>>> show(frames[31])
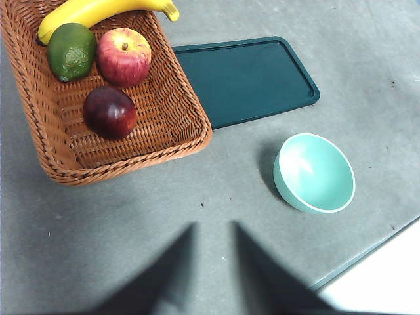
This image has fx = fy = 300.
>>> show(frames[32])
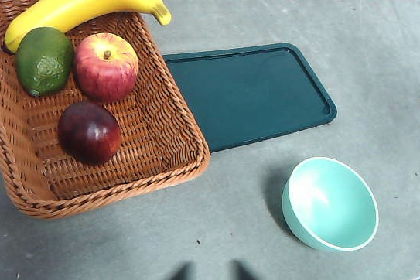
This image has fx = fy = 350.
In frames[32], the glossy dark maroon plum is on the left.
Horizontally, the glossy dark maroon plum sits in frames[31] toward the left.
